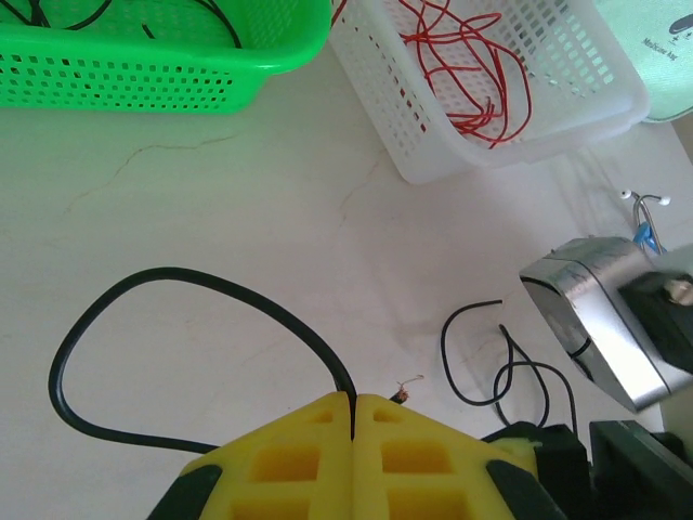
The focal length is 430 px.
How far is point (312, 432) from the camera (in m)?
0.074
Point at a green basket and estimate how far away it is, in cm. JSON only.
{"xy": [131, 83], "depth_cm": 25.8}
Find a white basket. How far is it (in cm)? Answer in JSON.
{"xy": [585, 102], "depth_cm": 41.8}
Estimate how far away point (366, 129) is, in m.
0.384
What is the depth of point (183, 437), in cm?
25.0
